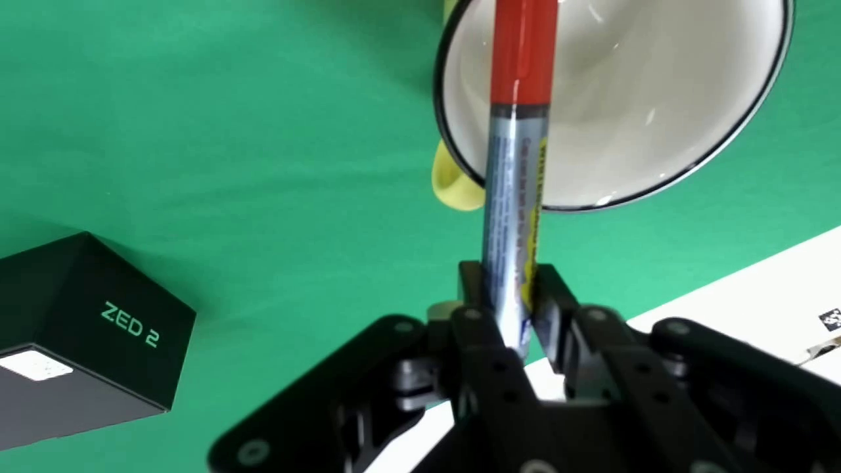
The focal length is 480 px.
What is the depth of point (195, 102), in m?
0.232
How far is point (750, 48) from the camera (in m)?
0.140
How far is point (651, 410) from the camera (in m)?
0.084
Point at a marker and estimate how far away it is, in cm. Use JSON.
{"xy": [516, 178], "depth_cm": 14.0}
